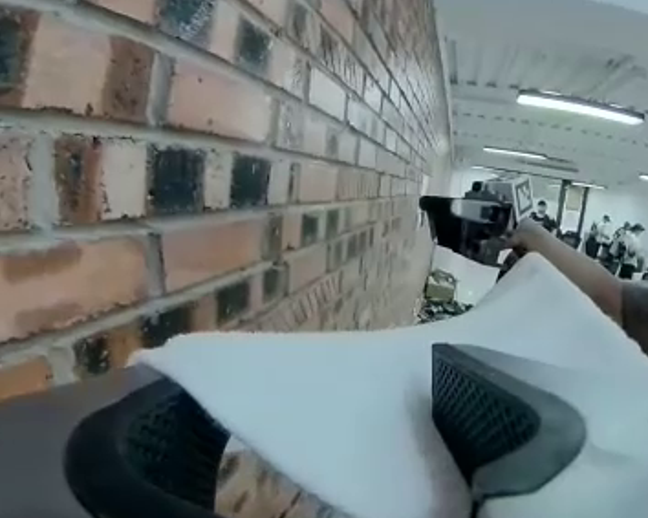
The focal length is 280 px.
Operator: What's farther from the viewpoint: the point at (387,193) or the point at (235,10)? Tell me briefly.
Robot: The point at (387,193) is deeper.
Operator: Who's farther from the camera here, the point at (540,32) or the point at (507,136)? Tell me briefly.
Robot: The farther one is the point at (507,136).
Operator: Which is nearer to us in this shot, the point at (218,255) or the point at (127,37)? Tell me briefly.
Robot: I'd say the point at (127,37).
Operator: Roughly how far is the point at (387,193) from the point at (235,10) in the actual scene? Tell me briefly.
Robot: About 613 mm apart.
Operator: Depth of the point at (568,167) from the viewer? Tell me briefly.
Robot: Around 3920 mm.
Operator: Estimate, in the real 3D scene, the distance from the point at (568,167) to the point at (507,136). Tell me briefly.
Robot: roughly 1562 mm
